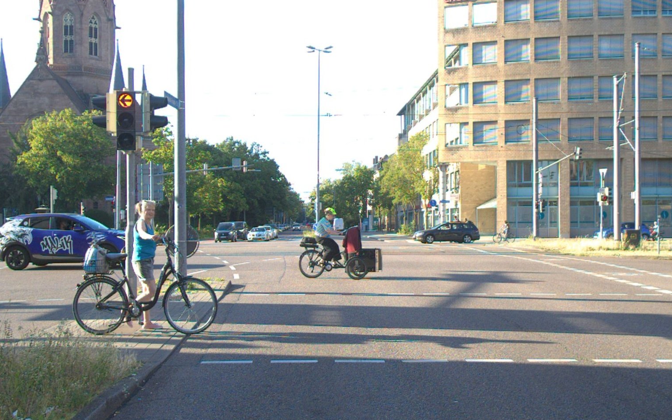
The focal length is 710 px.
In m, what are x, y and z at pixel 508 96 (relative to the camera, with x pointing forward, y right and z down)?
(65.71, 15.83, -9.95)

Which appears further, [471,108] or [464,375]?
[471,108]

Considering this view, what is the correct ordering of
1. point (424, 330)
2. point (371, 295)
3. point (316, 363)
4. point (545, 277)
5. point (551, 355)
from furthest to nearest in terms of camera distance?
point (545, 277)
point (371, 295)
point (424, 330)
point (551, 355)
point (316, 363)

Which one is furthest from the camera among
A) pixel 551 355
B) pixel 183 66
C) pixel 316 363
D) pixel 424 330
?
pixel 183 66

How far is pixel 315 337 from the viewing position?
8.91 m

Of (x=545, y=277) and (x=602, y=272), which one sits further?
(x=602, y=272)

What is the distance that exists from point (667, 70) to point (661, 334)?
61395 millimetres

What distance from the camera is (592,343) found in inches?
338

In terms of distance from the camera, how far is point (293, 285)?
50.5 feet

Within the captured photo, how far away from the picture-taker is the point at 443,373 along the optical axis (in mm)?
6899

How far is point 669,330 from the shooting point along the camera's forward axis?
31.7ft

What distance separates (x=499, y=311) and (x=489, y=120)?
186ft

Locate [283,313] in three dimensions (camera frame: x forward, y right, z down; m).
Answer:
(11.14, -0.81, 1.54)

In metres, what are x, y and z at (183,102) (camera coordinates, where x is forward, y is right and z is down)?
(14.32, -3.05, -2.05)

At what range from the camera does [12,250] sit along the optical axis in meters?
21.4

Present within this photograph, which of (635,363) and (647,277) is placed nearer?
(635,363)

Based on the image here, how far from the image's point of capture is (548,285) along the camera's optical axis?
50.0 feet

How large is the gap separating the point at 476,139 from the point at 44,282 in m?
53.7

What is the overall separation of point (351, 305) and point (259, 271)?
300 inches

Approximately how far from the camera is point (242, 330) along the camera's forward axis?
949cm

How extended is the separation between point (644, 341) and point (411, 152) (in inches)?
2819

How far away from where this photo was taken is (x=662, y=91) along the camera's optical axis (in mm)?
63708

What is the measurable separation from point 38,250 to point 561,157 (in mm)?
52330
